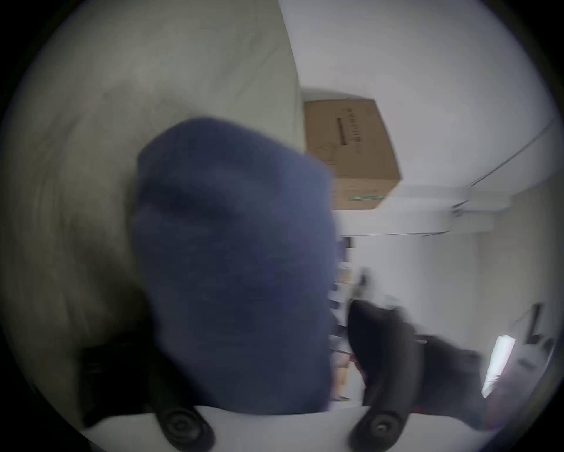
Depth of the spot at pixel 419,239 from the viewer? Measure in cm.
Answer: 282.6
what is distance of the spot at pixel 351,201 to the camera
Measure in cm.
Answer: 107.2
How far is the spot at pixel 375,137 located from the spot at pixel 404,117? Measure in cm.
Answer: 54.9
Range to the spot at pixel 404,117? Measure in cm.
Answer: 85.5
